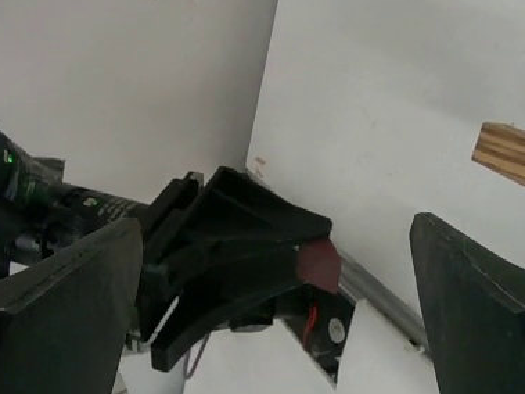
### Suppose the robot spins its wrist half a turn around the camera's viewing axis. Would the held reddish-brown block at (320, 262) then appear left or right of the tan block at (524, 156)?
right

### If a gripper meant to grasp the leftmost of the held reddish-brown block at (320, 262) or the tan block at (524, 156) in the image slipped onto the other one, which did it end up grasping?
the tan block

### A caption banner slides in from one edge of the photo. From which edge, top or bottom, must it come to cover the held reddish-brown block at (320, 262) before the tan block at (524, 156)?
bottom

